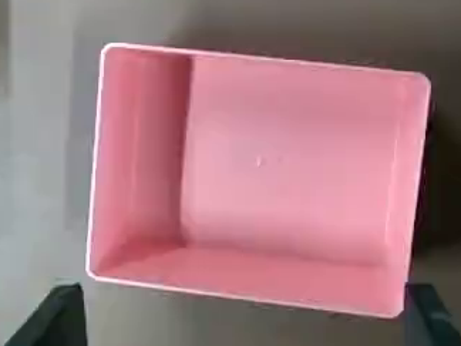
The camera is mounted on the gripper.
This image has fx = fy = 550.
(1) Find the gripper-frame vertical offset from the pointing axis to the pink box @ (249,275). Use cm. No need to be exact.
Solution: down 18 cm
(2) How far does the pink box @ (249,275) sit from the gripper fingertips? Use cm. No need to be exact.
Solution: 45 cm
